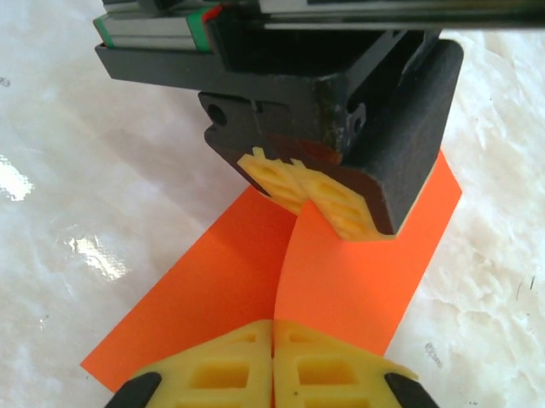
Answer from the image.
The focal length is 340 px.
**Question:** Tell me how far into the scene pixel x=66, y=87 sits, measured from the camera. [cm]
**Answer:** 14.2 cm

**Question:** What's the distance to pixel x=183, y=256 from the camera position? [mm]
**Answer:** 144 mm

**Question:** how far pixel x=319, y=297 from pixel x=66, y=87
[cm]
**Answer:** 13.3 cm

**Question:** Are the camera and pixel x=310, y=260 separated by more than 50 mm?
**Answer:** Yes

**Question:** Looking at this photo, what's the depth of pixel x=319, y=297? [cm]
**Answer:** 11.9 cm

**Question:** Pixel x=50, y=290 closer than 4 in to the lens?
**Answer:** No

